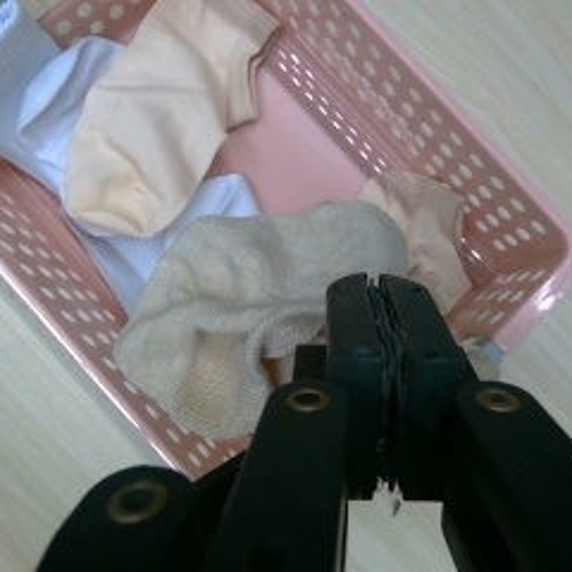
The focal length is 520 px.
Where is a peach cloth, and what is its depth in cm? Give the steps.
Position in the image: (172, 96)
Endpoints: (110, 72), (216, 149)
Size in pixels = sqrt((216 - 110)^2 + (149 - 72)^2) = 131 px
Physical size ≈ 7.6 cm
Depth = focal length * physical size / size in pixels = 520 * 7.6 / 131 = 30.2 cm
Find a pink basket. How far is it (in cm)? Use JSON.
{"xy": [358, 117], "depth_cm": 32.1}
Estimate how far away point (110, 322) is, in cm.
28.1
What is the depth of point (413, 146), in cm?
29.8
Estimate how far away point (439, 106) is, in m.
0.25
